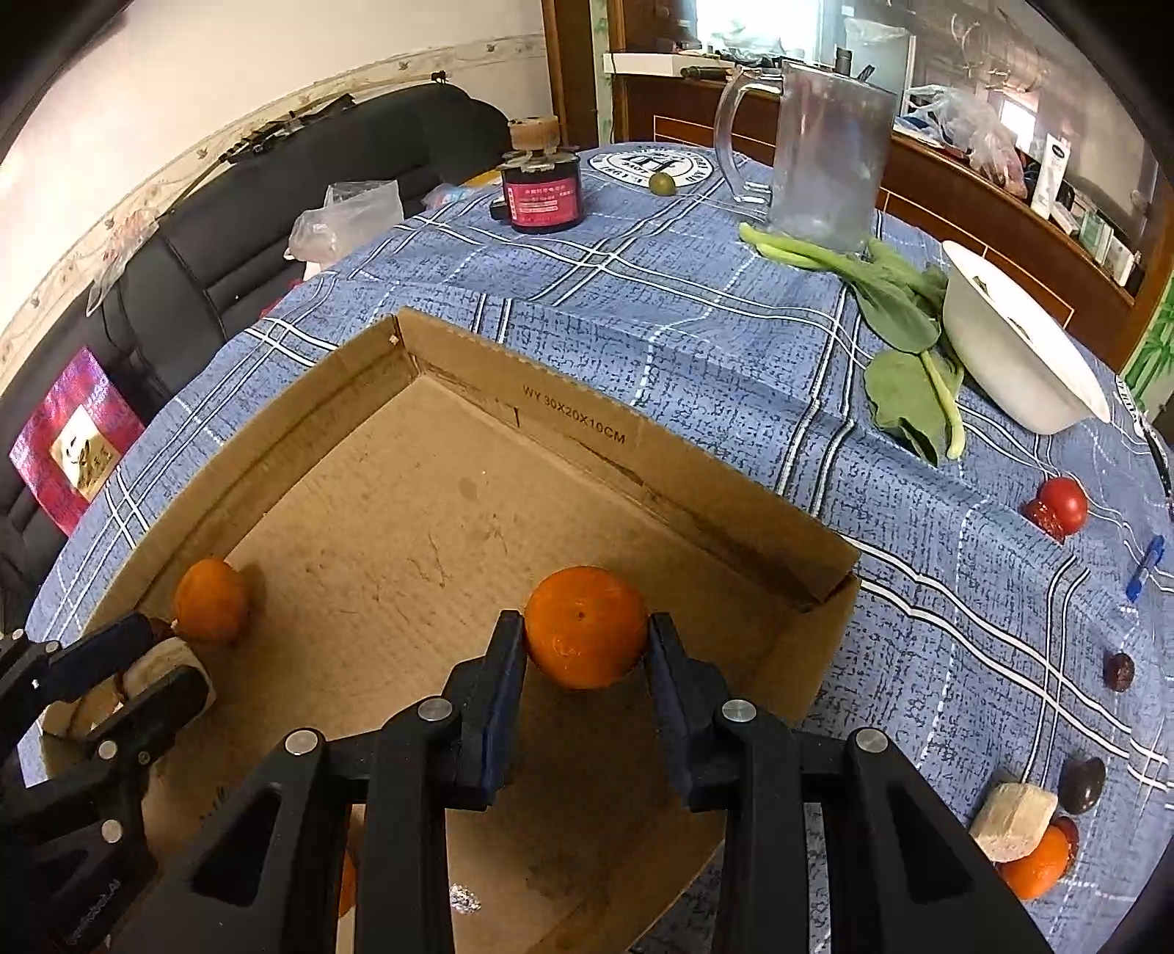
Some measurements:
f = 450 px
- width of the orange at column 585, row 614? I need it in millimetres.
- Best guess: 31 millimeters.
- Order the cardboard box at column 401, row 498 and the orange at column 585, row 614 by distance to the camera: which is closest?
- The closer one is the orange.
